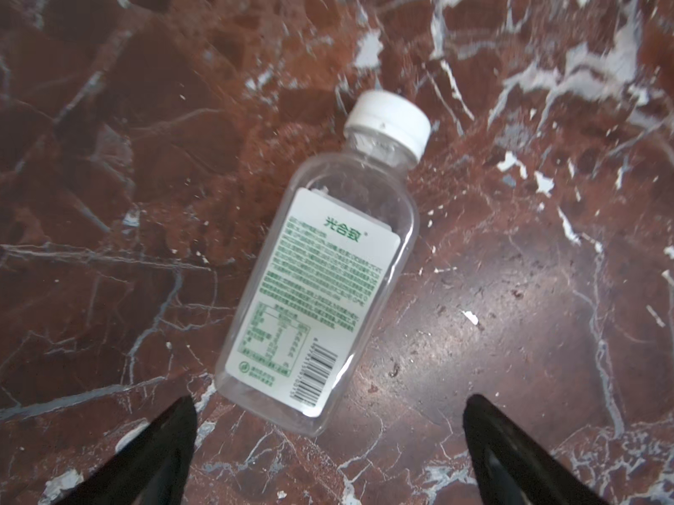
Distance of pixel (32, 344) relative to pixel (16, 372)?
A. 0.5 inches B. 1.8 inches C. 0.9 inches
C.

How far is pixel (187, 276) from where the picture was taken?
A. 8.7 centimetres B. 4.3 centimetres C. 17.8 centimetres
C.

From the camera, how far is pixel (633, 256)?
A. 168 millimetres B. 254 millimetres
A.

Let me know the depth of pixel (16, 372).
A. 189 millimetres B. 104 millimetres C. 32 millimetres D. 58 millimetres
A.

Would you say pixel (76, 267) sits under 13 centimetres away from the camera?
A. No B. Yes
A.

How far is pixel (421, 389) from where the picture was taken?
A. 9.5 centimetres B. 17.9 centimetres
B.

